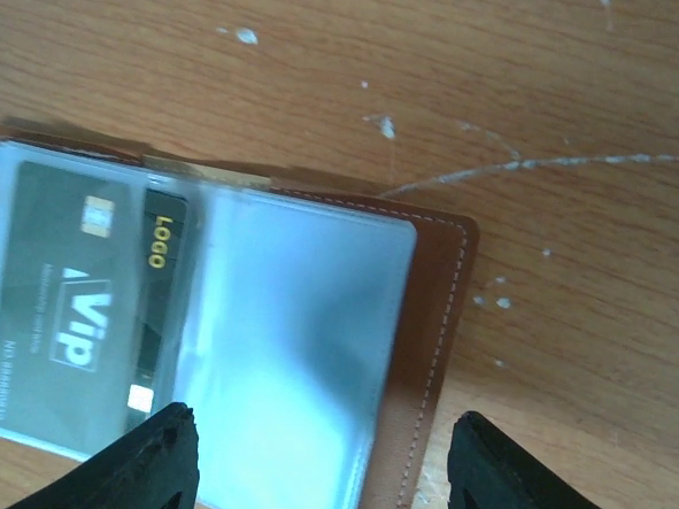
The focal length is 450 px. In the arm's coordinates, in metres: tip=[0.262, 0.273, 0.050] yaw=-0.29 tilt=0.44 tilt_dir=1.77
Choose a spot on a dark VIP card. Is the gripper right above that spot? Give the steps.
Dark VIP card: at (62, 310)
Going straight down, the gripper lands at: (351, 382)
Gap right in the picture ~ -0.088 m
Gap up in the picture ~ 0.019 m
Picture right, in the arm's axes = (cos(yaw), sin(yaw)) = (cos(-0.29), sin(-0.29)) = (0.958, -0.286)
Picture up, in the arm's axes = (-sin(yaw), cos(yaw)) = (0.286, 0.958)
Move = gap right * picture right + gap up * picture up = -0.088 * (0.958, -0.286) + 0.019 * (0.286, 0.958) = (-0.079, 0.043) m
Target = tip + move = (0.262, 0.273) + (-0.079, 0.043) = (0.183, 0.316) m
Distance to move = sqrt((-0.079)**2 + 0.043**2) = 0.090 m
Lined up (within 0.02 m)? 0.090 >= 0.02, so no
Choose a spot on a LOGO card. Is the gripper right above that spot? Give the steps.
LOGO card: at (160, 270)
Going straight down, the gripper lands at: (351, 382)
Gap right in the picture ~ -0.055 m
Gap up in the picture ~ 0.031 m
Picture right, in the arm's axes = (cos(yaw), sin(yaw)) = (cos(-0.29), sin(-0.29)) = (0.958, -0.286)
Picture up, in the arm's axes = (-sin(yaw), cos(yaw)) = (0.286, 0.958)
Move = gap right * picture right + gap up * picture up = -0.055 * (0.958, -0.286) + 0.031 * (0.286, 0.958) = (-0.044, 0.045) m
Target = tip + move = (0.262, 0.273) + (-0.044, 0.045) = (0.218, 0.318) m
Distance to move = sqrt((-0.044)**2 + 0.045**2) = 0.063 m
Lined up (within 0.02 m)? 0.063 >= 0.02, so no
